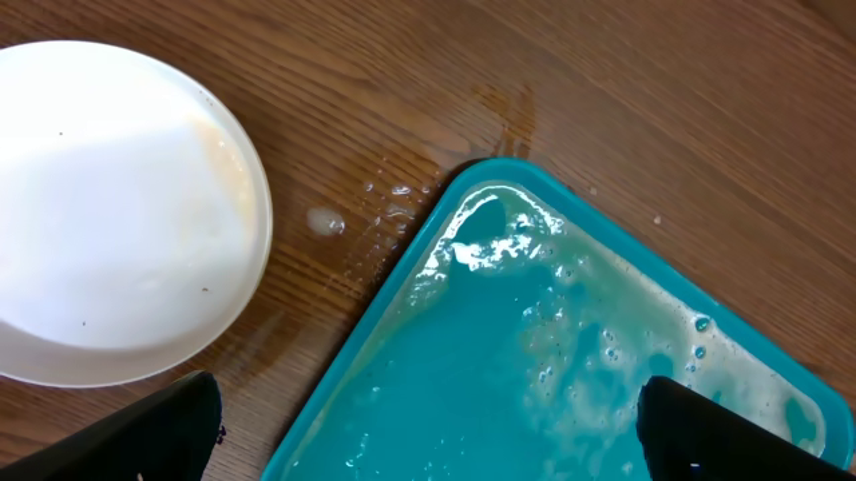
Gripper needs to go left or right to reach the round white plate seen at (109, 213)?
Left

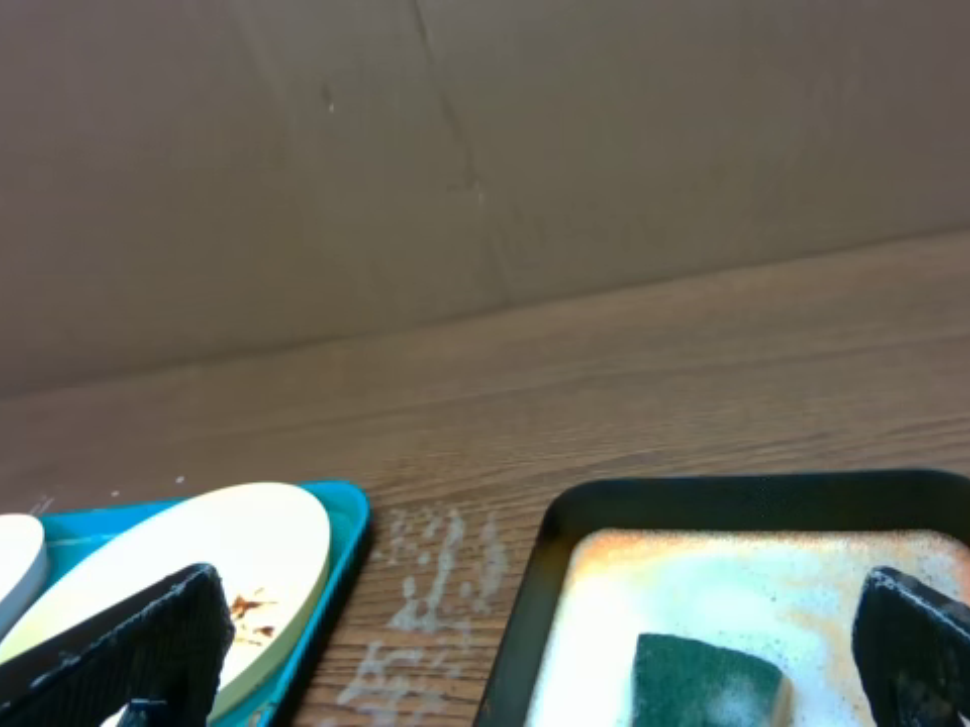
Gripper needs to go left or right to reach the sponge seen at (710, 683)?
Right

